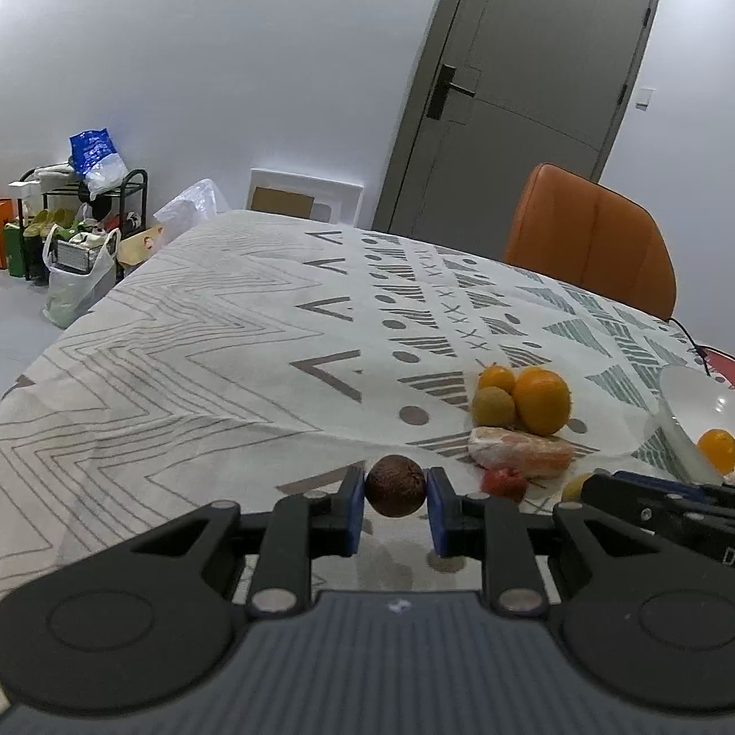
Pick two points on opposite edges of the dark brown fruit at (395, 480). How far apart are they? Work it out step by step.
True size: about 2.1 cm
Endpoints: (395, 455), (395, 517)
Size in the image = 517 - 455 = 62 px
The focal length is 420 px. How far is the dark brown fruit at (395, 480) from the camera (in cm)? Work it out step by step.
Distance from the camera = focal length * true size / size in the image = 420 * 2.1 / 62 = 14.2 cm
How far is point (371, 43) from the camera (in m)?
1.209
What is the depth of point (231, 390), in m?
0.218
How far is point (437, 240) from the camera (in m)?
1.715
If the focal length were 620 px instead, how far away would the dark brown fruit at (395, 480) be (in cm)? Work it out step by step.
Distance from the camera = focal length * true size / size in the image = 620 * 2.1 / 62 = 21.0 cm
